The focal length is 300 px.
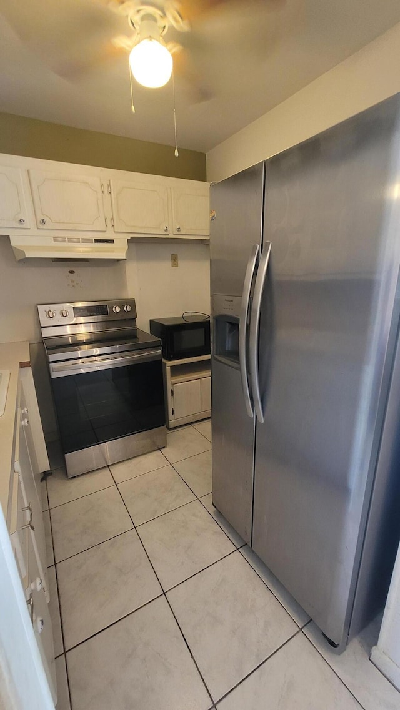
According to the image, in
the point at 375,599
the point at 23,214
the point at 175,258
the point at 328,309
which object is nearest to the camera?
the point at 328,309

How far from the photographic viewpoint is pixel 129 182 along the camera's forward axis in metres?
2.15

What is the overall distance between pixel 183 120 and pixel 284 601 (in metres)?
2.91

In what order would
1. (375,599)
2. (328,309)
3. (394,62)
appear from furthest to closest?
(394,62) → (375,599) → (328,309)

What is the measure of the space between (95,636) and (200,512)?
747mm

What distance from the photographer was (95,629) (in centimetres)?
121

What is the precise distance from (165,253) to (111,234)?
0.70 metres

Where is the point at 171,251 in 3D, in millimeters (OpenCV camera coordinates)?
(-265, -967, 2789)

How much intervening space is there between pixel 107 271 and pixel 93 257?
0.49 metres

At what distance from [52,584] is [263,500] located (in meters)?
1.05

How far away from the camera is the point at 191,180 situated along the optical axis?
247cm

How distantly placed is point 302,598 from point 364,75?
2438 millimetres

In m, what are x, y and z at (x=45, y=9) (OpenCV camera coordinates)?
(-0.62, -1.39, 1.21)

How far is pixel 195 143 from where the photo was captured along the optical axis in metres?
2.57

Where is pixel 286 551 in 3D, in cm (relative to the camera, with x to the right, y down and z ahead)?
(35, 80, 121)

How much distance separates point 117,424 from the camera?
2.14 metres

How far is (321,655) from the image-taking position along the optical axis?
1096mm

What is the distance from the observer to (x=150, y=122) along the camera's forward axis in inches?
84.1

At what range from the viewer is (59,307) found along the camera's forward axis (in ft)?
7.07

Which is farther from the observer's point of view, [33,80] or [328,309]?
[33,80]

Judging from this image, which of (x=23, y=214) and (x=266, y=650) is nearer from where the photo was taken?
(x=266, y=650)

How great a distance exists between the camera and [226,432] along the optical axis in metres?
1.50

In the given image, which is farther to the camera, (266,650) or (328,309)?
(266,650)
